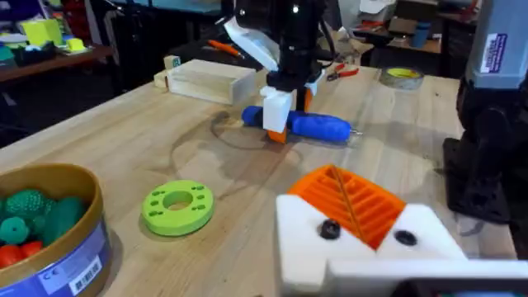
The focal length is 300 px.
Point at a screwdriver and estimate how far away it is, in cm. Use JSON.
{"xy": [318, 126], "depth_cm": 52.8}
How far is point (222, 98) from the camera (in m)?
0.69
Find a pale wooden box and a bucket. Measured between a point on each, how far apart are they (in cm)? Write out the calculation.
Pale wooden box: at (207, 82), depth ≈ 69.8 cm
Bucket: at (49, 223), depth ≈ 28.0 cm
Gap across the image ≈ 24.0 cm
Depth gap = 69.8 - 28.0 = 41.8 cm
Distance = sqrt(gap across the image^2 + depth gap^2) = sqrt(24.0^2 + 41.8^2) = 48.2 cm
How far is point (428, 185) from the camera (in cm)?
44.6
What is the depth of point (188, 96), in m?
0.72
